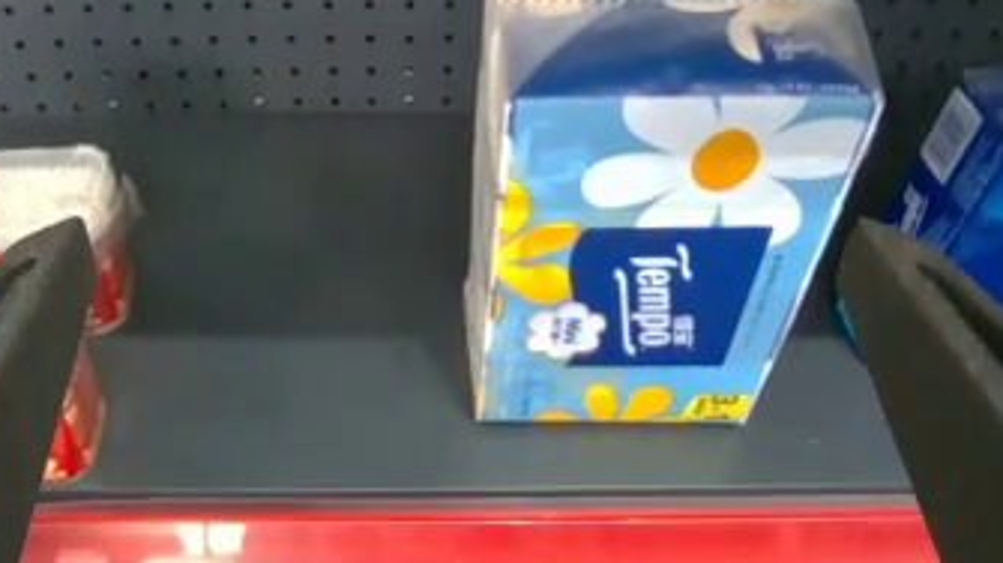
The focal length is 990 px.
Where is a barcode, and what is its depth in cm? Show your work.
Location: (959, 121)
Edges: (932, 169), (969, 104)
Size in the image = sqrt((969 - 932)^2 + (169 - 104)^2) = 75 px
True size ≈ 3.2 cm
Depth = focal length * true size / size in the image = 990 * 3.2 / 75 = 42.2 cm
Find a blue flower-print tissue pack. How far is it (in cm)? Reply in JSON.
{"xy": [678, 97], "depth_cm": 34.7}
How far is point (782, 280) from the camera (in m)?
0.41
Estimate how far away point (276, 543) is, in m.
0.47
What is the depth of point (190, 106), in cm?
65.0
